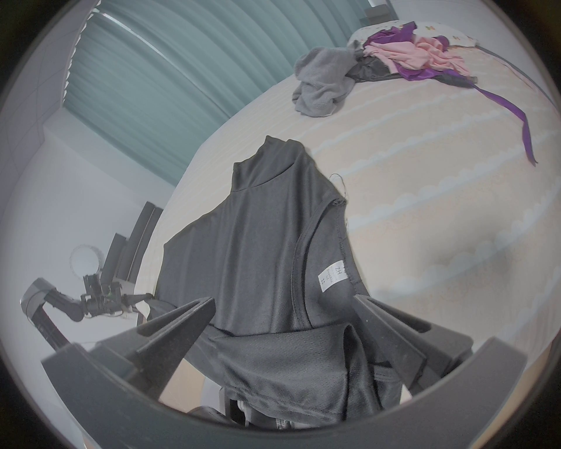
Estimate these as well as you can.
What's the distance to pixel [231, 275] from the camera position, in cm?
It's about 21.5 centimetres away.
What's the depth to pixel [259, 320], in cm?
15.8 centimetres or so.
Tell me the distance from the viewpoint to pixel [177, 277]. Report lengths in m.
Somewhere near 0.332 metres.
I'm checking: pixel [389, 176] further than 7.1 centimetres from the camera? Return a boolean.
True
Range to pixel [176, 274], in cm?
34.3 centimetres or so.
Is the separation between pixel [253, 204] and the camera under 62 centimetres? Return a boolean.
True
